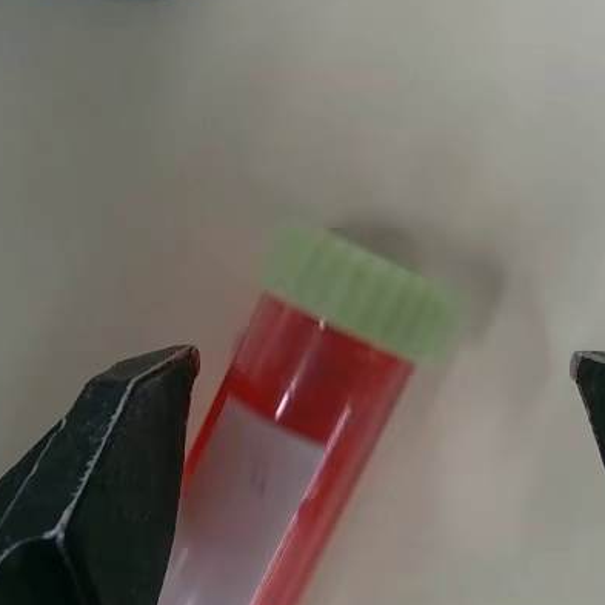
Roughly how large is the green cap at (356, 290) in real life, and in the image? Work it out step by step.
Physical span ≈ 3.6 cm
Edge pixels: (270, 249), (450, 335)
Span in pixels = √((450 − 270)² + (335 − 249)²) = 199 px
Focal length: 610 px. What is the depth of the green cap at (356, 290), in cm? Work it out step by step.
Distance = focal length × physical span / span in pixels = 610 × 3.6 / 199 = 11.0 cm
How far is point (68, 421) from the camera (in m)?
0.07
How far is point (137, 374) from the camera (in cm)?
7.8
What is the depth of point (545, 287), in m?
0.12
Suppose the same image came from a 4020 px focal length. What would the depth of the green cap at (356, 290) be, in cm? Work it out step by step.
Distance = focal length × physical span / span in pixels = 4020 × 3.6 / 199 = 72.7 cm
